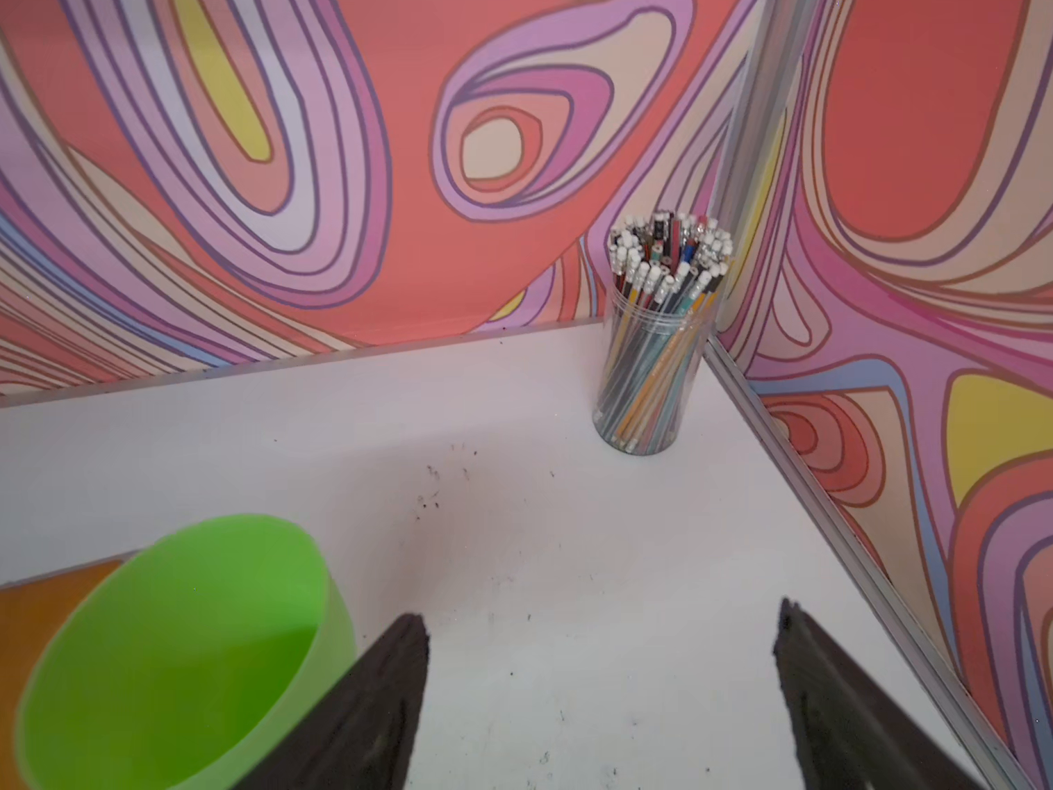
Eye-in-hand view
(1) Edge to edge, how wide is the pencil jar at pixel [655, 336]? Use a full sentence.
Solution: The real-world width of the pencil jar at pixel [655, 336] is close to 3.0 in.
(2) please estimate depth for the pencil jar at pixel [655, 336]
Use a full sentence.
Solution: From where the picture was taken, the pencil jar at pixel [655, 336] is about 13.6 in away.
